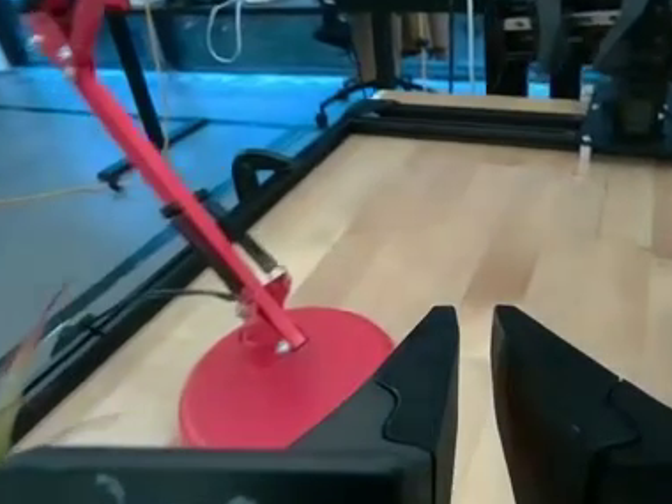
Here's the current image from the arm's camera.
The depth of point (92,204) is 2.802m.
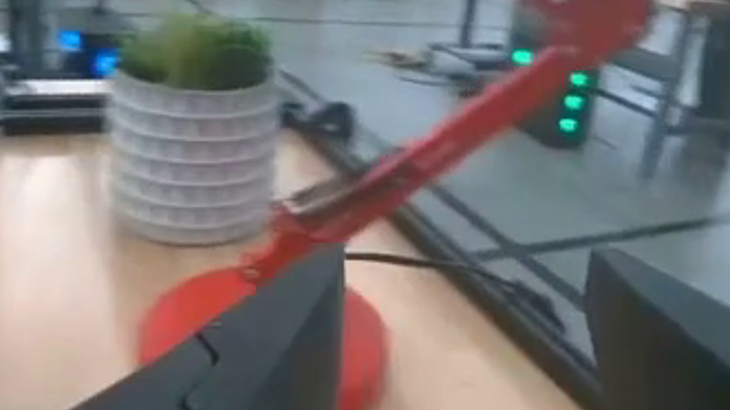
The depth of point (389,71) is 4.323m.
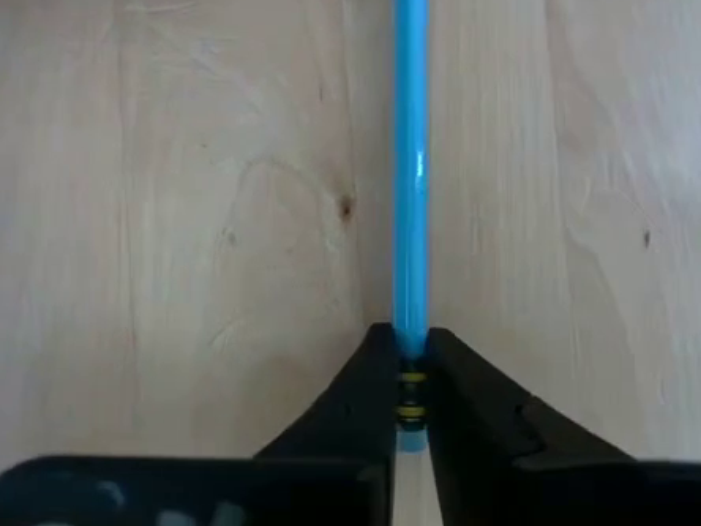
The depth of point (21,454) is 0.086m.
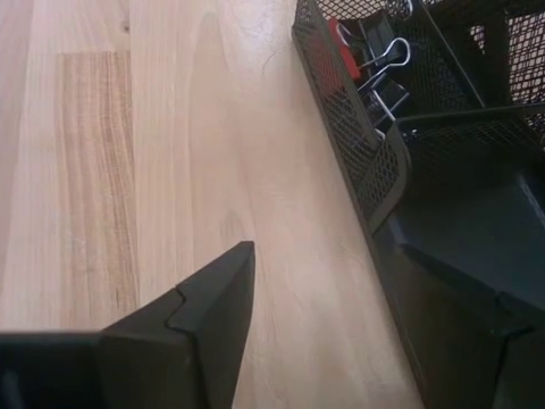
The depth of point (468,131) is 0.134m.
